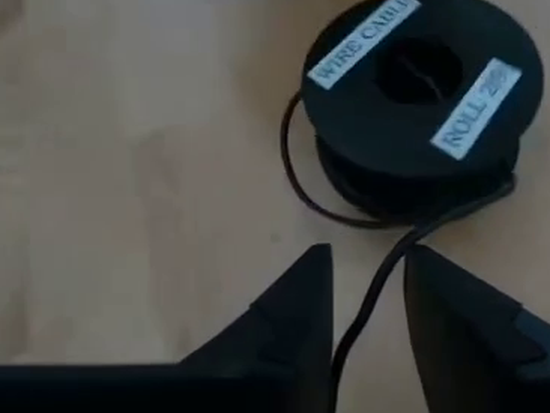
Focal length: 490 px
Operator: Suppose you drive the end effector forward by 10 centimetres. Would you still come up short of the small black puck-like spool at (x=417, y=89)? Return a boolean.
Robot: False
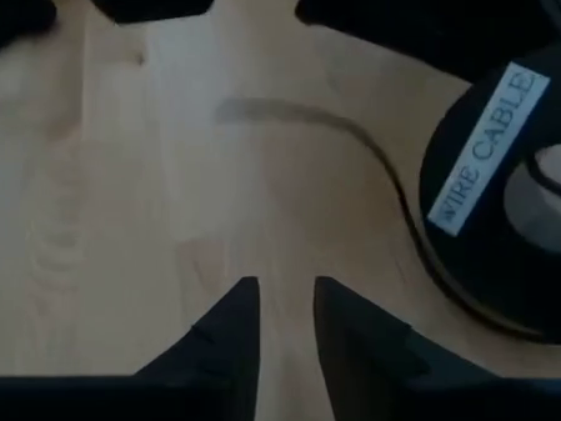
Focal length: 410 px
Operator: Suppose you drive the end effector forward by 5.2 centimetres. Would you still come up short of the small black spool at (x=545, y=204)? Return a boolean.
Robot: False
